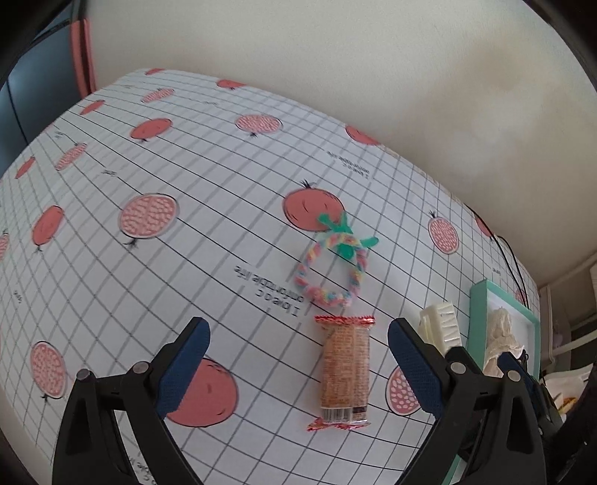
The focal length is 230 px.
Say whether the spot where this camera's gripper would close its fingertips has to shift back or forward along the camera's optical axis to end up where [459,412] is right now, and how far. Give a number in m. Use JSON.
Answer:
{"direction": "back", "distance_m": 0.088}

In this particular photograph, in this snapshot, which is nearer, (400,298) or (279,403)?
(279,403)

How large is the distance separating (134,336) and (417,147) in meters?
0.527

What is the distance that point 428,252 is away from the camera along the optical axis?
26.3 cm

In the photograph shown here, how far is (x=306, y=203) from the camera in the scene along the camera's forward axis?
0.251 m

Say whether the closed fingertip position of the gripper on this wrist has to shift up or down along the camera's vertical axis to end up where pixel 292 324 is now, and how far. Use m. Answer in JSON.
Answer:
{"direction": "down", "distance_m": 0.023}

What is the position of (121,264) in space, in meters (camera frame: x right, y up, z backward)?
(-0.171, -0.007, -0.174)

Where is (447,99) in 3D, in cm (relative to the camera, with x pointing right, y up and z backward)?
(26.8, 28.0, -27.0)

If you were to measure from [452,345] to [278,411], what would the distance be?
0.523 ft

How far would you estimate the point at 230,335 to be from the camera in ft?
0.569

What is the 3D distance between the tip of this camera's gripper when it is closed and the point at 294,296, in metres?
0.070

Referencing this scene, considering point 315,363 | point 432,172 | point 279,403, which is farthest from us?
point 432,172

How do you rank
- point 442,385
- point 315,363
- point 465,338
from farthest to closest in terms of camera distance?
1. point 465,338
2. point 315,363
3. point 442,385

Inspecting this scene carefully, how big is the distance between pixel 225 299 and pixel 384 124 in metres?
0.426

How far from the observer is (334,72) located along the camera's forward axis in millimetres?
336

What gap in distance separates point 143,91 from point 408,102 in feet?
1.805

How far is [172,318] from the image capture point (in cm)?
16.7

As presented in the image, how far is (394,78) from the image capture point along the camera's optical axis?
294mm

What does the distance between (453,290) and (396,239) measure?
4.20 inches

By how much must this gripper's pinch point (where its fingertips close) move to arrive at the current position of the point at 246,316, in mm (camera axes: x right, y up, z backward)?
(-42, -15, -53)

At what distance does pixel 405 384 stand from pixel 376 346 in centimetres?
5.3

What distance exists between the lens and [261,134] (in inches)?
11.62

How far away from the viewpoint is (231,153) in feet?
0.868

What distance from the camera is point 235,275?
0.197m

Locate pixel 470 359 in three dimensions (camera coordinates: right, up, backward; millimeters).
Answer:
(108, -64, -102)

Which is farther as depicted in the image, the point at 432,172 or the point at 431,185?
the point at 432,172

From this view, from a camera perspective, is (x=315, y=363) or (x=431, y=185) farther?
(x=431, y=185)
